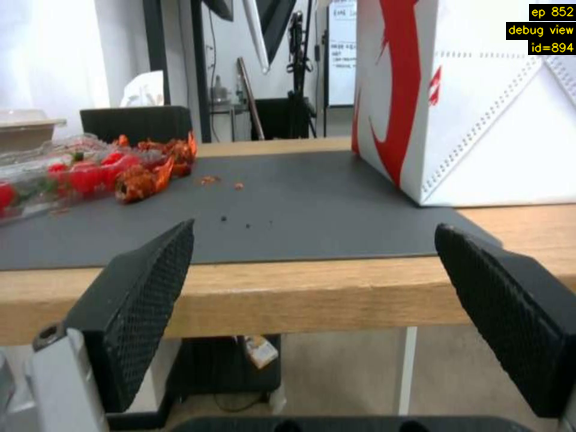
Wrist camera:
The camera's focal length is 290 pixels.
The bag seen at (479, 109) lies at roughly 246mm from the camera.
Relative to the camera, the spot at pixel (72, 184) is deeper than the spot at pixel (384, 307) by 148mm.
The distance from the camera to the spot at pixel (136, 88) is 732mm.
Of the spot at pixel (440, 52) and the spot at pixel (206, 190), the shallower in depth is the spot at pixel (440, 52).
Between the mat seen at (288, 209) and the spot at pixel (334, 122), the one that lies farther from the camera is the spot at pixel (334, 122).
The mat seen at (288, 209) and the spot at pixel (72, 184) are 239mm apart.
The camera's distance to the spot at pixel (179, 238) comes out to 106mm.
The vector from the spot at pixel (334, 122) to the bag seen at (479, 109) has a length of 2535mm.
